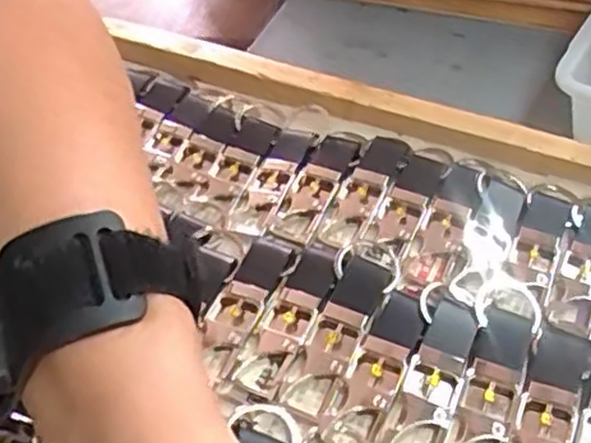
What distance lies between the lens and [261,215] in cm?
39.4

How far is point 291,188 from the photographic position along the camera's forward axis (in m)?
0.398

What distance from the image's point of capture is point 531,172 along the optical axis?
385 mm

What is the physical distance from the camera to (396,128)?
0.417 meters

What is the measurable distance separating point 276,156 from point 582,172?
0.566 feet

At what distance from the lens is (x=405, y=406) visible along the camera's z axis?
30.6cm

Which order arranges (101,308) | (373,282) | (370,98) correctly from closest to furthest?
(101,308) < (373,282) < (370,98)

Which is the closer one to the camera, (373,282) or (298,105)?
(373,282)

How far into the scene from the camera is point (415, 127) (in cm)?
41.1

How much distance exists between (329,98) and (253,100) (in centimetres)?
5.2

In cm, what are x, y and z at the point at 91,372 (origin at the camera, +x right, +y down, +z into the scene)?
(-5.1, 3.8, 20.0)

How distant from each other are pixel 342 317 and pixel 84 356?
15.2 cm

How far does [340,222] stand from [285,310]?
2.33 inches

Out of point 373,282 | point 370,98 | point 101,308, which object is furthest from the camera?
point 370,98

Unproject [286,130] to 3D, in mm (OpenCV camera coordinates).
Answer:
(-4, -55, 431)

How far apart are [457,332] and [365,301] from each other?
4.5 centimetres

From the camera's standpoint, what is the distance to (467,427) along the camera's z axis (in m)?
0.296

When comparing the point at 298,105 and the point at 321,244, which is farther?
the point at 298,105

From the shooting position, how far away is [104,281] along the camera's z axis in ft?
0.688

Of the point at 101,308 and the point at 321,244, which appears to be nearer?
the point at 101,308

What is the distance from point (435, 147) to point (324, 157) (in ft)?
0.212

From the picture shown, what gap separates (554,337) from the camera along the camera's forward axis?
0.320 metres

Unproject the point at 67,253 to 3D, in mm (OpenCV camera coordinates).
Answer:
(-61, 8, 210)
